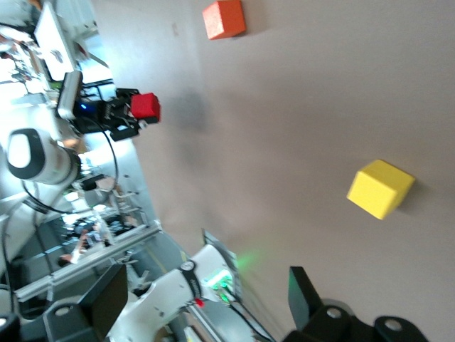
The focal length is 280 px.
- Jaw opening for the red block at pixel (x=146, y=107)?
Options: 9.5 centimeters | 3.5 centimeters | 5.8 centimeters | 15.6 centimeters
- 5.8 centimeters
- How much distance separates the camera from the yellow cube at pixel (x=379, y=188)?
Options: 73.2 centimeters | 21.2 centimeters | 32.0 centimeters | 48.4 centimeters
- 32.0 centimeters
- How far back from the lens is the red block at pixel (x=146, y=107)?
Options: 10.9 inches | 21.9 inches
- 21.9 inches
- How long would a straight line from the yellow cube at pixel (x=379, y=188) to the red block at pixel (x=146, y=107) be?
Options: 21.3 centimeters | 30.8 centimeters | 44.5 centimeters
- 44.5 centimeters
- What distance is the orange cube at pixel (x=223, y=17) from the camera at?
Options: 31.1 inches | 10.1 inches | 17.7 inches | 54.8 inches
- 17.7 inches
